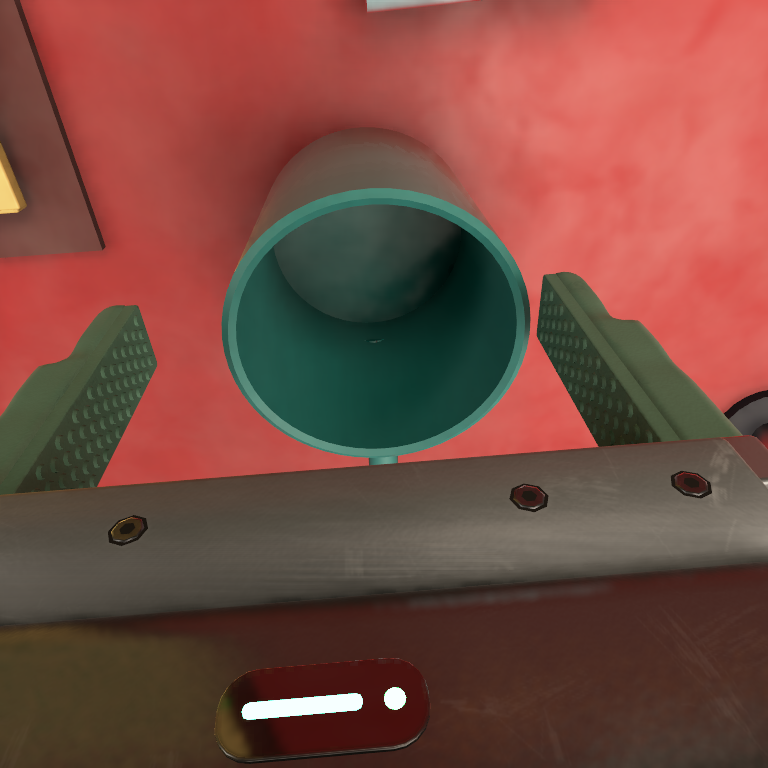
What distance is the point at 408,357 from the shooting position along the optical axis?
0.231 m

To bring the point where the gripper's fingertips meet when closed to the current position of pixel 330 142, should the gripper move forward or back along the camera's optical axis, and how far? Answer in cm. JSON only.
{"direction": "forward", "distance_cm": 3.7}

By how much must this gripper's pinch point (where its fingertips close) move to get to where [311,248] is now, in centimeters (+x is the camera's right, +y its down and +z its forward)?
(-1.9, -3.8, 7.5)

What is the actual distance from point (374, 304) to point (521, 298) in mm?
103

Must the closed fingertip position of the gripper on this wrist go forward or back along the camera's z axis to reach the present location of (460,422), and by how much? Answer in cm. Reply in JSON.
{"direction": "forward", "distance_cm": 2.4}

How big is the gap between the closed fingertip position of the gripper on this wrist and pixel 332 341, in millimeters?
78

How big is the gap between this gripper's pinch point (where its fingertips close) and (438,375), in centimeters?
6.0

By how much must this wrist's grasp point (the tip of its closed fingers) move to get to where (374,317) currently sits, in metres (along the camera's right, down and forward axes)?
(0.007, -0.012, 0.095)

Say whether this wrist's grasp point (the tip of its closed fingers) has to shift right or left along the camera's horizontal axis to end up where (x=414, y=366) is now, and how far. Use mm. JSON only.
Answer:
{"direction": "right", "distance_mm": 23}

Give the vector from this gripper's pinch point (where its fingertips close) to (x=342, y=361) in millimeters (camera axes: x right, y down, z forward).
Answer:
(-6, 9, 68)

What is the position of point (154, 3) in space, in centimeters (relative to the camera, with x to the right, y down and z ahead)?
(-7.7, -12.8, 19.1)

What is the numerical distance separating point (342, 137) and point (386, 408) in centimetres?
9.7

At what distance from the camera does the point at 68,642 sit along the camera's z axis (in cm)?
5.8

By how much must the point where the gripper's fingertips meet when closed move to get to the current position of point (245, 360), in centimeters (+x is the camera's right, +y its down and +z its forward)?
(-3.1, 1.1, 1.1)

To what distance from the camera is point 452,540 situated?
0.220 ft

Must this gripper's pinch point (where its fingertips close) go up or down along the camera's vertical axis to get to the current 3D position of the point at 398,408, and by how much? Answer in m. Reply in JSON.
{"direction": "down", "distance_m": 0.027}

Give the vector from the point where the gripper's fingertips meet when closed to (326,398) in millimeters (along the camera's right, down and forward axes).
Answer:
(-10, 23, 44)

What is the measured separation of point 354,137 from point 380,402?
94 mm

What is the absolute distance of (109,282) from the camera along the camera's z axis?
9.72 inches

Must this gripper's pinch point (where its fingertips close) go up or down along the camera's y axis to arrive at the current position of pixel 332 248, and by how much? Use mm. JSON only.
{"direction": "up", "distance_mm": 38}
